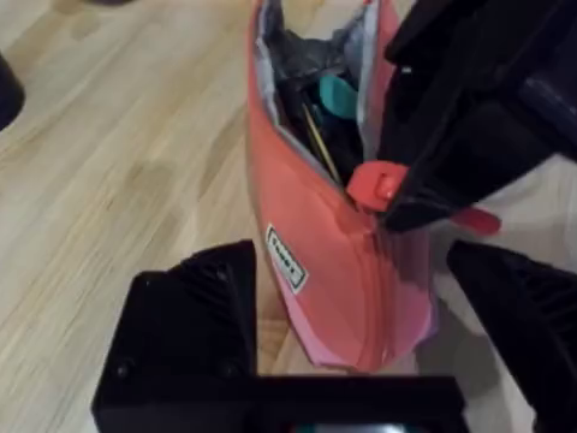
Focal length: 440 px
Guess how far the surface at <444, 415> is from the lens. Approximately 10 cm.
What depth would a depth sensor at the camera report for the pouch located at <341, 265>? Its depth is about 20 cm.
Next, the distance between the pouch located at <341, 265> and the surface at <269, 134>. Around 7 cm, point to point.
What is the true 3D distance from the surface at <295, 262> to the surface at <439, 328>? My estimate is 10 cm.
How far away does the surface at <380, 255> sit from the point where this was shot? 19 cm, roughly.
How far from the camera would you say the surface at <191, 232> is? Its depth is about 29 cm.
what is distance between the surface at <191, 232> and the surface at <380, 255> Just about 14 cm.
